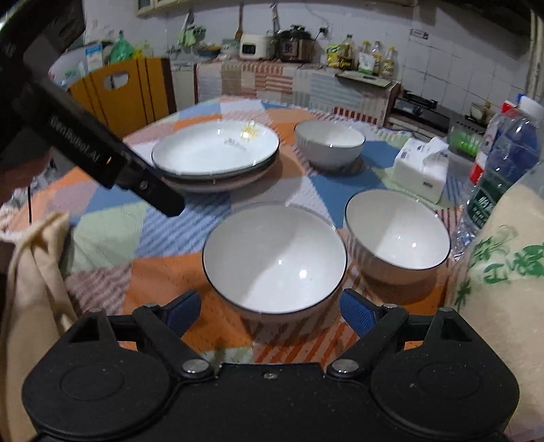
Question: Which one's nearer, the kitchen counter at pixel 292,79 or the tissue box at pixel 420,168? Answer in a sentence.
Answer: Between the kitchen counter at pixel 292,79 and the tissue box at pixel 420,168, the lens is nearest to the tissue box.

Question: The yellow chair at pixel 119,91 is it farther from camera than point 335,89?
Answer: No.

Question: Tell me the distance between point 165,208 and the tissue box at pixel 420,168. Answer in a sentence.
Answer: The estimated distance from the tissue box at pixel 420,168 to point 165,208 is 36.6 centimetres.

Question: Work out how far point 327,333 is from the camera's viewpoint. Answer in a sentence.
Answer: Looking through the camera, point 327,333 is about 21.1 centimetres away.

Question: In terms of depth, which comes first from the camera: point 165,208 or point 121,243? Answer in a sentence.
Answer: Of point 165,208 and point 121,243, the shallower in depth is point 165,208.

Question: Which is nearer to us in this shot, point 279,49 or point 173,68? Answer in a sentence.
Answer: Of point 173,68 and point 279,49, the one nearer the lens is point 279,49.

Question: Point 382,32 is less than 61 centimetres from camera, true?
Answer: No.

